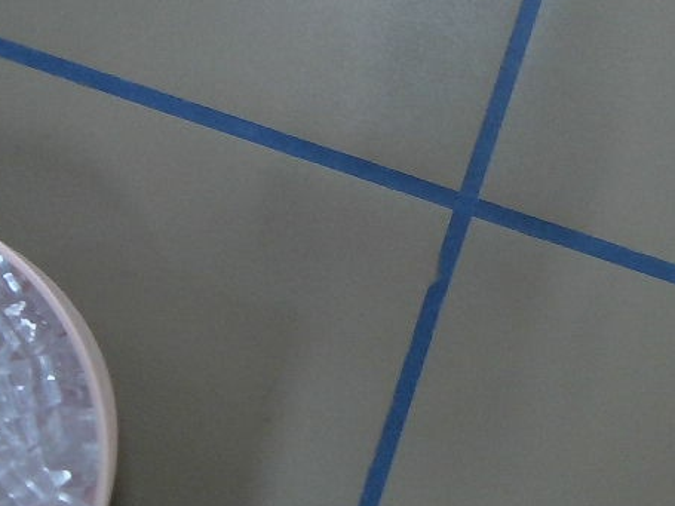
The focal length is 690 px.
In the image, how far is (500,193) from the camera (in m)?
0.362

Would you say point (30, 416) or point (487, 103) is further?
point (487, 103)

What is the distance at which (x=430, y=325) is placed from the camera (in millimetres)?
359

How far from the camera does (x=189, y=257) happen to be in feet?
1.179

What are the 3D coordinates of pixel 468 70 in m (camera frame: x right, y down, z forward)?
(0.070, -0.098, 0.366)

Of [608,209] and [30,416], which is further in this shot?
[608,209]

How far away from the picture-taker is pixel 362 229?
36.1cm

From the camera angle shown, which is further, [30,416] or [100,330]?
[100,330]

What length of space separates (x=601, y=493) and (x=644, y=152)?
0.588 ft

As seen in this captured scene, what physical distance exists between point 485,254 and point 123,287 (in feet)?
0.624

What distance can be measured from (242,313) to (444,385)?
0.111 m

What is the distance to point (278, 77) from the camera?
0.365 m

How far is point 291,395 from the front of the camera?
35.6cm

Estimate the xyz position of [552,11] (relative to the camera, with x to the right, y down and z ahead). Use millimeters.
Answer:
(116, -131, 368)

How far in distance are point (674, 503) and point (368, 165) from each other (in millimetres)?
235

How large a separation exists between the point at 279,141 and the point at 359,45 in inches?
2.67

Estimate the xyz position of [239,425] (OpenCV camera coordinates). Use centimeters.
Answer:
(-5.0, 8.9, 35.5)

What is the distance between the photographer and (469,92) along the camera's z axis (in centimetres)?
36.5

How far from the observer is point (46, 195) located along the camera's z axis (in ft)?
1.183

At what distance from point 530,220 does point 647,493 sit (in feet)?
0.498

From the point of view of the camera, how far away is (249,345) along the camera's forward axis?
0.357 m
